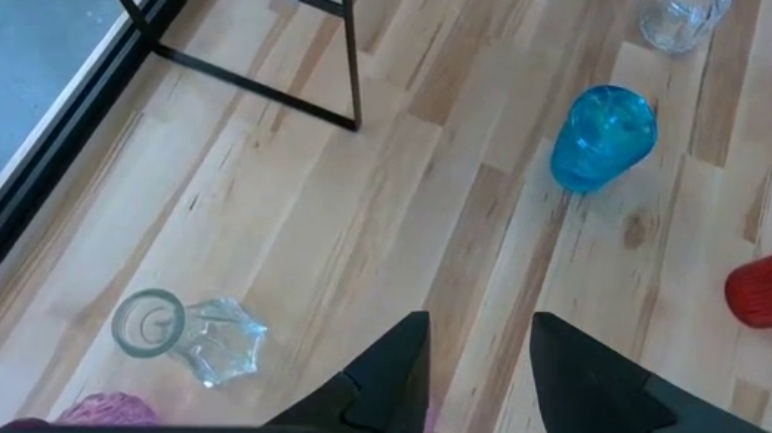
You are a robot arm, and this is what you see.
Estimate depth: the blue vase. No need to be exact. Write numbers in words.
fourteen inches

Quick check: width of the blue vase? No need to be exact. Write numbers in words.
three inches

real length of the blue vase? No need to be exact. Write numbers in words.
four inches

